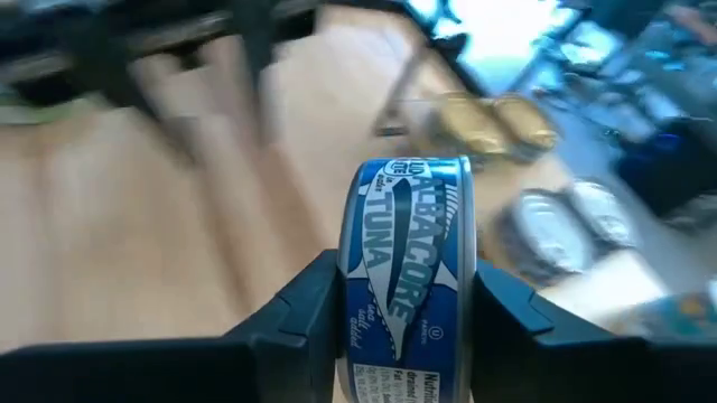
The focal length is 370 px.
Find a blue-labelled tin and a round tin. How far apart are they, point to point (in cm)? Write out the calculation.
Blue-labelled tin: pixel (407, 247), depth ≈ 8.4 cm
Round tin: pixel (546, 241), depth ≈ 30.7 cm
Offset across the image ≈ 14.4 cm
Depth offset = 30.7 - 8.4 = 22.3 cm
Distance = sqrt(offset across the image^2 + depth offset^2) = sqrt(14.4^2 + 22.3^2) = 26.5 cm
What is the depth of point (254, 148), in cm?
34.8
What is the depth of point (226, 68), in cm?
39.8
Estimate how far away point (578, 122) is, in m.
2.713
